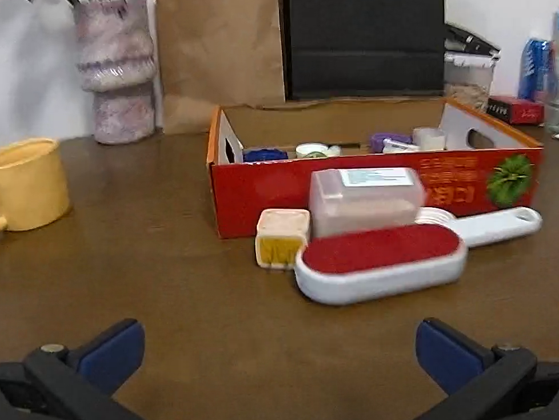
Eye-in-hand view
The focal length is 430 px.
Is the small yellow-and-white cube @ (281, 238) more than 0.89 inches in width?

Yes.

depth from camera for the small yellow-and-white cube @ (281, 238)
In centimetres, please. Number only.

31.7

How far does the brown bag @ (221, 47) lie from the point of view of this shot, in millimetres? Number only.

643

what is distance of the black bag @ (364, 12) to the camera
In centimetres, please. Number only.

59.5

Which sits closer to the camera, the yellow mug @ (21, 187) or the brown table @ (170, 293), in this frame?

brown table

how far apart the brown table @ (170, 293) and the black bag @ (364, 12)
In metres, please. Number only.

0.514

